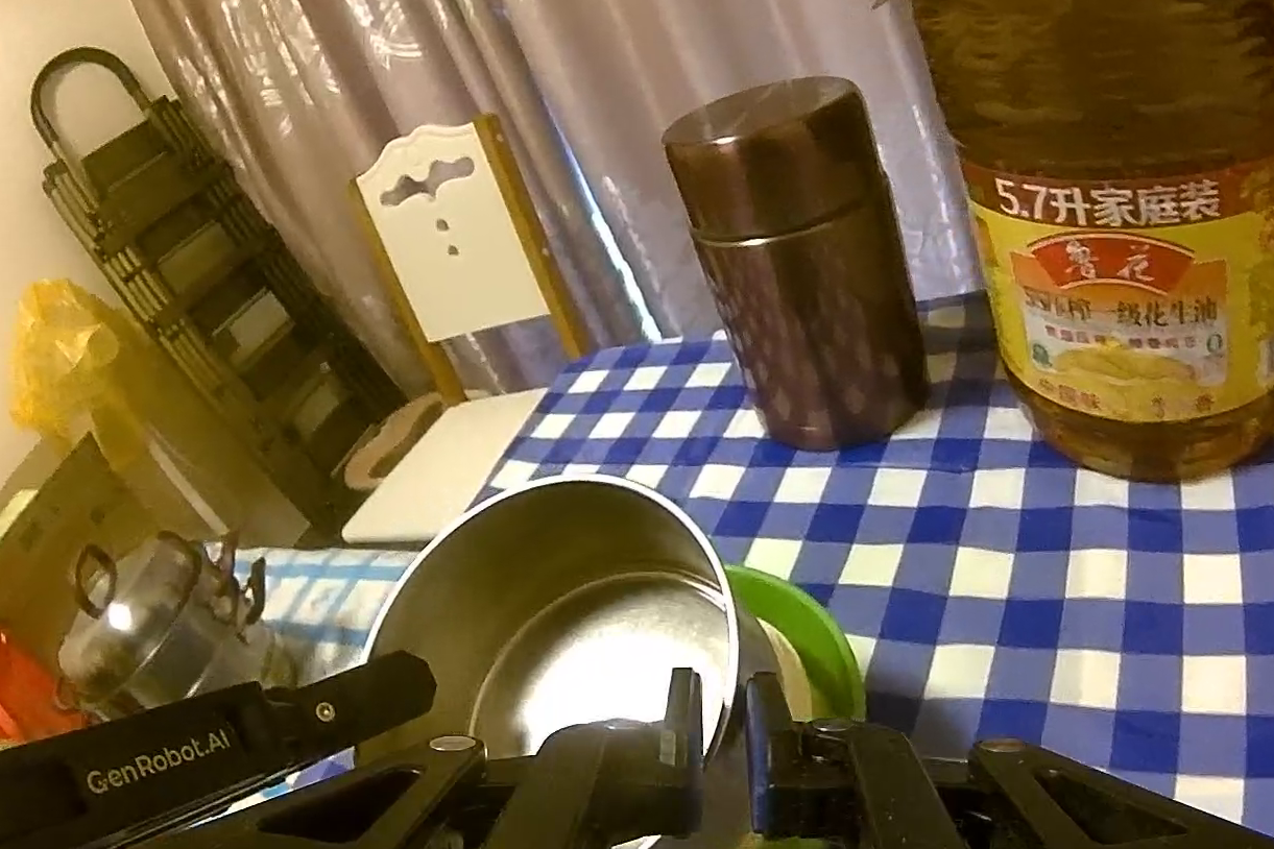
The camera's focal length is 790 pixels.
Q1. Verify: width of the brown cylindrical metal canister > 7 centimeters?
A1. Yes.

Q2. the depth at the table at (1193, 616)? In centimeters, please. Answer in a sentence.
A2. Its depth is about 28.0 centimeters.

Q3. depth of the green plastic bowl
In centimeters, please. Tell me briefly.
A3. Roughly 26.4 centimeters.

